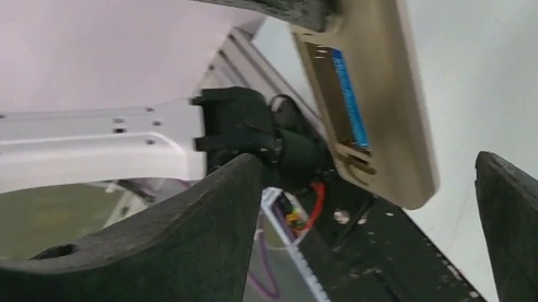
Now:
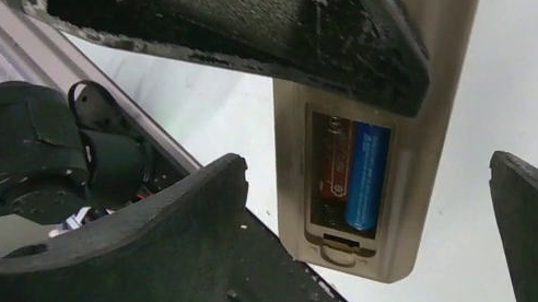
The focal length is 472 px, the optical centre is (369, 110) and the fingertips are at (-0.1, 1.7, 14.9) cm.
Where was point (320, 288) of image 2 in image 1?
[449, 271]
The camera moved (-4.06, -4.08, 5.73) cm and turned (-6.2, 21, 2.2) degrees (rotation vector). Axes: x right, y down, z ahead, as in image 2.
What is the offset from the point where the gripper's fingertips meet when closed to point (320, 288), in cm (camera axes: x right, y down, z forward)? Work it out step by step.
In image 1: (449, 271)
Lens distortion: small
Without the rotation = (449, 271) rotated by (6.2, -21, -2.2) degrees = (279, 216)
Shift in y = 216 - 288 = -72 px
Pixels from centre = 216 - 110 = 106 px
Depth = (focal length × move down - pixels from centre × move ahead) / shift = (472 × (-4.08) - 106 × 5.73) / (-72) = (-1925.76 - 607.38) / (-72) = -2533.14 / (-72) = 35.2 cm
Right of the camera = (x - centre x) × depth / focal length = (320 - 369) × 35.2 / 472 = -3.7 cm
Down from the camera = (y - centre y) × depth / focal length = (288 - 110) × 35.2 / 472 = 13.3 cm
Offset = (right, down, depth) - fingertips = (-3.7, 13.3, 35.2) - (-0.1, 1.7, 14.9) = (-3.6, 11.6, 20.3) cm
Is that point where the fingertips would close? no
